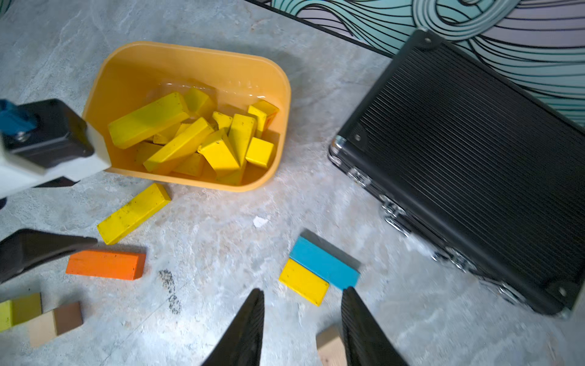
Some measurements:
* **three-part end effector move to the tub at x=133, y=69:** 24.3 centimeters to the left, then 9.0 centimeters up, then 27.3 centimeters forward
